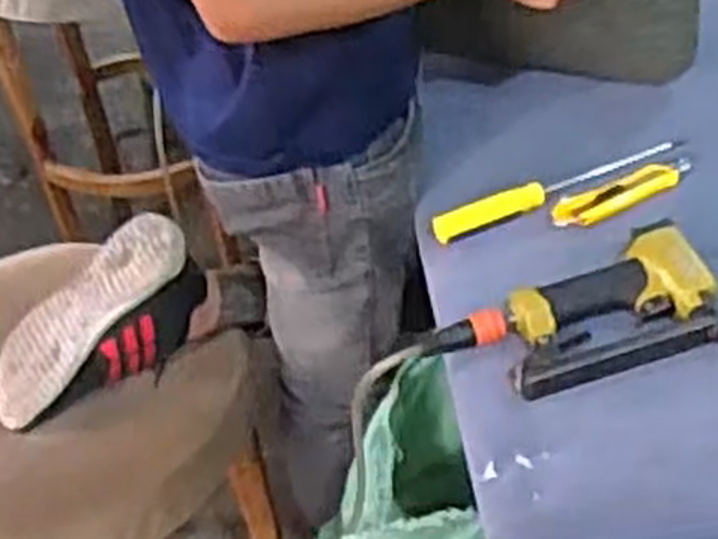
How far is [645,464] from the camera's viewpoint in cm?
86.4

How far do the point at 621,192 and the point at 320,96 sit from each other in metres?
0.31

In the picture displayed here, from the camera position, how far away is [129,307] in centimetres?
119.8

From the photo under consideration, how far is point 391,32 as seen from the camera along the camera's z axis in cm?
101.9

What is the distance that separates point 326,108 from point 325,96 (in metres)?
0.01

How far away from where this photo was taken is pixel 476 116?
3.992 ft

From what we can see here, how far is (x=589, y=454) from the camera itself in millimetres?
877

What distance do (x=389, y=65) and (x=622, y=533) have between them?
0.47 meters

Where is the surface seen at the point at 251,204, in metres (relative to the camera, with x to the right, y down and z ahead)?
(-0.100, -0.060, 1.070)

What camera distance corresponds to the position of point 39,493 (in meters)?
1.20

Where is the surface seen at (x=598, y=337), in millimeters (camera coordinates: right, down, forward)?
(202, 57, 938)

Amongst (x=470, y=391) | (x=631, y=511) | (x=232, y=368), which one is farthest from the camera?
(x=232, y=368)

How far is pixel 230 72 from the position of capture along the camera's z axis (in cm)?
103.4

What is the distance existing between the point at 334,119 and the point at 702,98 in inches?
18.26

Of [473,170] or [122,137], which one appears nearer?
[473,170]

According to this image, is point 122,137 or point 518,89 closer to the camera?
point 518,89

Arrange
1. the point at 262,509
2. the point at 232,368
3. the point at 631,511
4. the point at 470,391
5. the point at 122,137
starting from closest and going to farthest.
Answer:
the point at 631,511 < the point at 470,391 < the point at 232,368 < the point at 262,509 < the point at 122,137

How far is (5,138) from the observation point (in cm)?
262.6

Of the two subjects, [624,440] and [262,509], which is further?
[262,509]

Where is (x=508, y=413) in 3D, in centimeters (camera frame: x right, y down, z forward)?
(12.2, 11.8, 91.0)

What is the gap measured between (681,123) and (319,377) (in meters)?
0.49

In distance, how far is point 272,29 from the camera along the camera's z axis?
3.106 ft

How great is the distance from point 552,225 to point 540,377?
226mm
